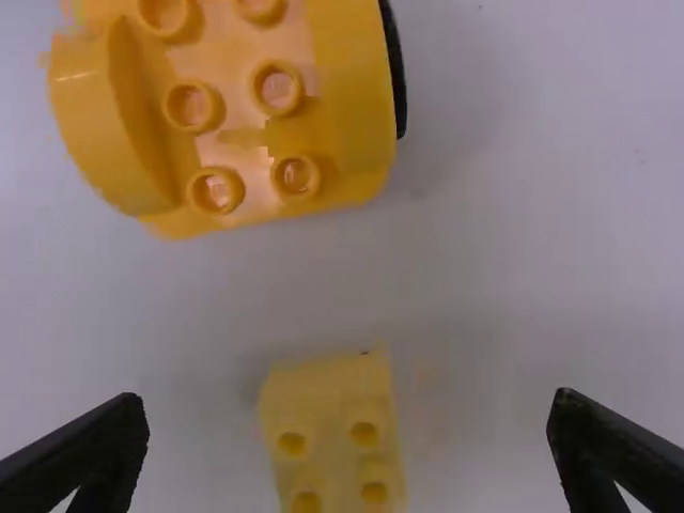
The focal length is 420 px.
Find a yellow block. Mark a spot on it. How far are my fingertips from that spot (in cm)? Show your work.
Where the fingertips would meet: at (346, 415), depth ≈ 9.5 cm
Yellow block: at (326, 410), depth ≈ 9.5 cm
Forward = object depth − fingertip depth = 9.5 − 9.5 = 0.0 cm
Right of the fingertips ≈ -0.5 cm
Down from the fingertips ≈ -0.1 cm
Total distance = √(forward² + right² + down²) = √(0.0² + (-0.5)² + (-0.1)²) = 0.5 cm
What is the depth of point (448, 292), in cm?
11.0
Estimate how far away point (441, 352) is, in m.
0.115
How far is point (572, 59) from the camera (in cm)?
9.5
